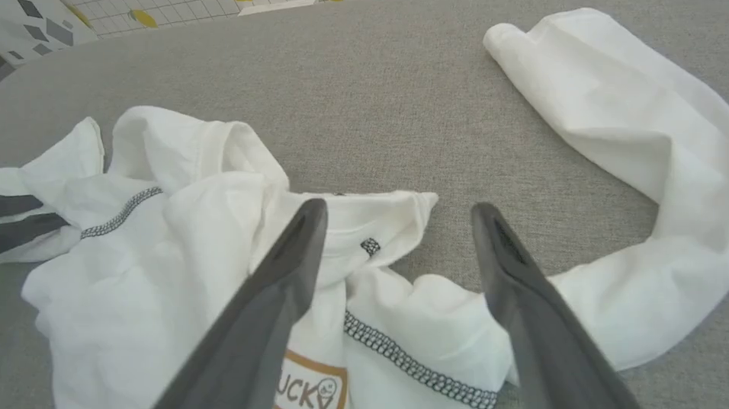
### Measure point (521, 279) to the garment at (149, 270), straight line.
Roughly 18.0 centimetres.

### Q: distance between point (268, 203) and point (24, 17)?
Roughly 158.1 centimetres.

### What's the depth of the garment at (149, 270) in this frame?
Roughly 19.3 centimetres.

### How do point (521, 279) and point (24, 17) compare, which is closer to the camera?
Point (521, 279).

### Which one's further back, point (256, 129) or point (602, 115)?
Point (256, 129).

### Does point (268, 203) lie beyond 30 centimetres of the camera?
No.

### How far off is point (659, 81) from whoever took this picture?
Roughly 18.5 centimetres.

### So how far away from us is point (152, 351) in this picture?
Roughly 17.8 centimetres.

